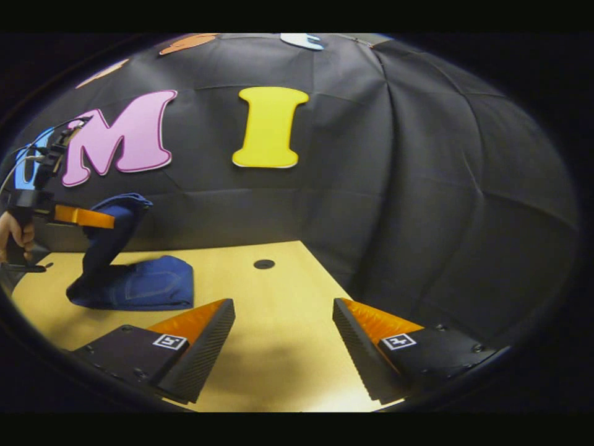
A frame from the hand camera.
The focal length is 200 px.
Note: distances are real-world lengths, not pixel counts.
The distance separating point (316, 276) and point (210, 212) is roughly 33.5 centimeters.
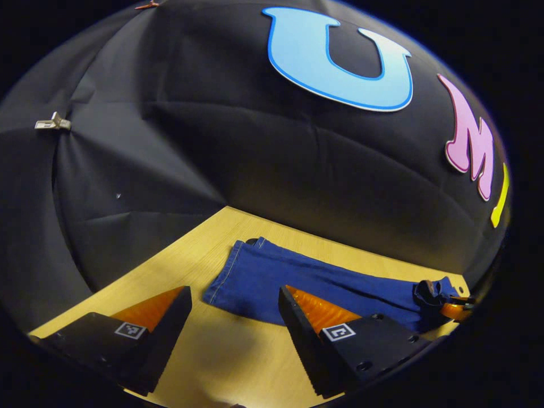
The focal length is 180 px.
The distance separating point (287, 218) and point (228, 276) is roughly 24.2 centimeters.
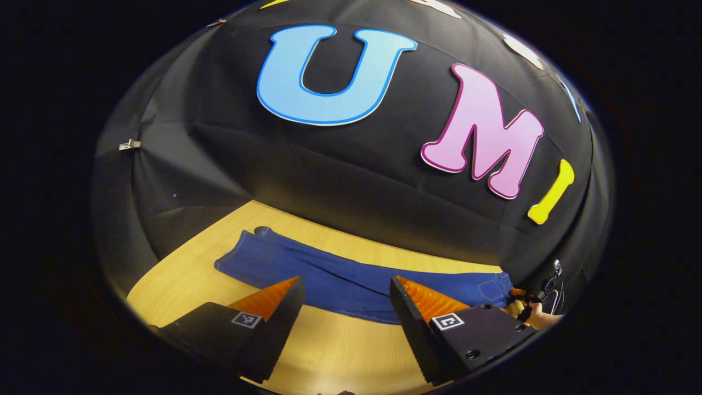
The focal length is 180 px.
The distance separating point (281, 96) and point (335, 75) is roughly 12.7 centimeters.
